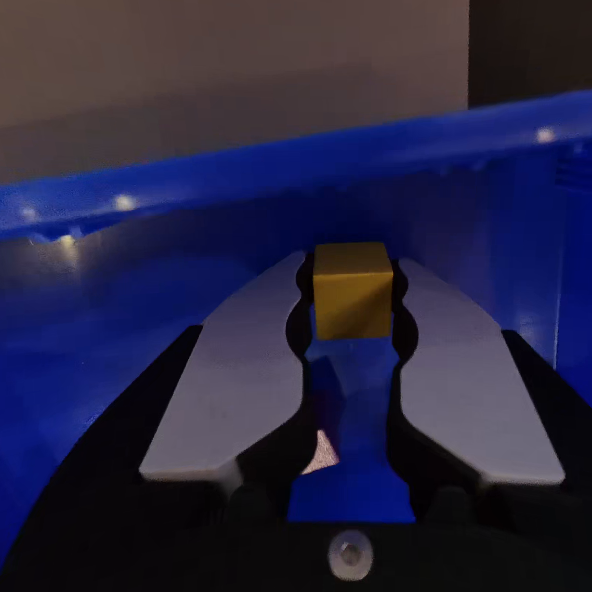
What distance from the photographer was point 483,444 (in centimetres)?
6.5

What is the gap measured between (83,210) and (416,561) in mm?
64

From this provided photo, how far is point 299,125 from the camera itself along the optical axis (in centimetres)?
13.2

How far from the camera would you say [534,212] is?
0.134 meters

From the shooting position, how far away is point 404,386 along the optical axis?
77 millimetres

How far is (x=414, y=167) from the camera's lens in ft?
0.190

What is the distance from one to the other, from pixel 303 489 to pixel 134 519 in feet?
0.514

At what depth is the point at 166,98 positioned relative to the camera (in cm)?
13.3

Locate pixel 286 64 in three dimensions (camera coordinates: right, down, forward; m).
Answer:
(-0.002, -0.076, 0.125)

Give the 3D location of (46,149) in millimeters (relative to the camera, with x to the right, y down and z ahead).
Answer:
(-82, -51, 144)

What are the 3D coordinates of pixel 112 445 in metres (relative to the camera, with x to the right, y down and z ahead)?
(-0.030, 0.026, 0.074)

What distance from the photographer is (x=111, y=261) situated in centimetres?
15.8

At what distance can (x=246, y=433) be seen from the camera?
72 mm

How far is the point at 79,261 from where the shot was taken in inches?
6.27
